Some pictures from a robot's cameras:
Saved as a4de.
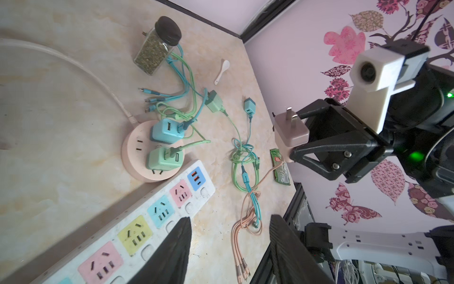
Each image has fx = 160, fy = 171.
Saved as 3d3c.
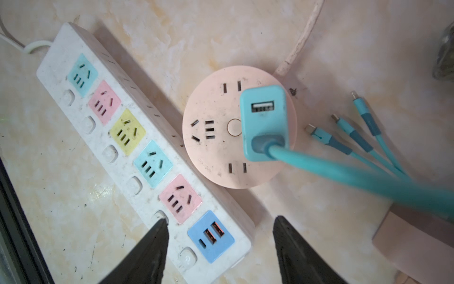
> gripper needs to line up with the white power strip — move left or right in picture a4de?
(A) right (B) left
(B)
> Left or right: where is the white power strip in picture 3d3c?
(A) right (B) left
(B)
